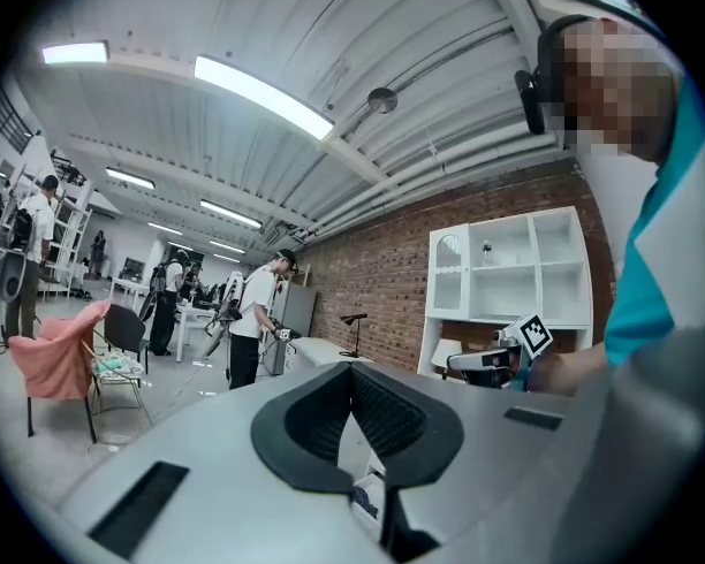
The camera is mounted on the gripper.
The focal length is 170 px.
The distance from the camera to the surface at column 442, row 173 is 51.6 in.
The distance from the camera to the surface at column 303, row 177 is 86.4 in.
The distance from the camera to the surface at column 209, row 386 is 59.8 in.
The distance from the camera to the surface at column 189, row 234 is 157.8 in.
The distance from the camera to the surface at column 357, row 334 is 75.8 in.
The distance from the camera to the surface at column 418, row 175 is 61.4 in.
